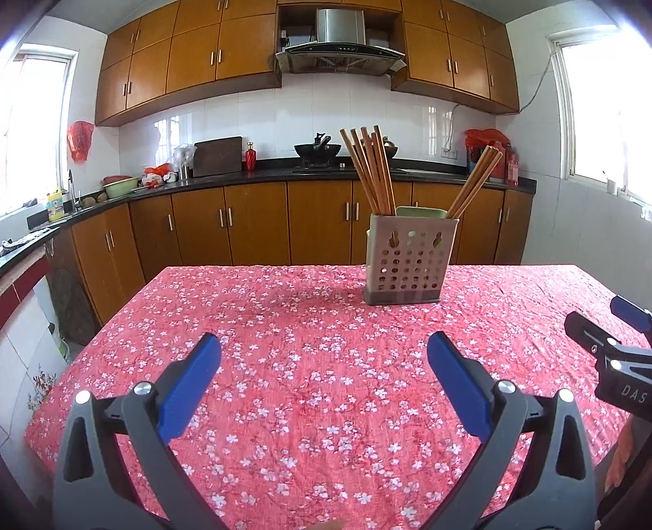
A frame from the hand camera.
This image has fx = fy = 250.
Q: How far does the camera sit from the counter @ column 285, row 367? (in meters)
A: 0.264m
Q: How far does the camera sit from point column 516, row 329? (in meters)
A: 0.298m
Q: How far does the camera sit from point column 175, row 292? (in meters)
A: 0.405m
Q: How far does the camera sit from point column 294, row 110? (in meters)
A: 1.667m
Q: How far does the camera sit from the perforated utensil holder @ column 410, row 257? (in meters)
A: 0.351m
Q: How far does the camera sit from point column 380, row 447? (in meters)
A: 0.170m
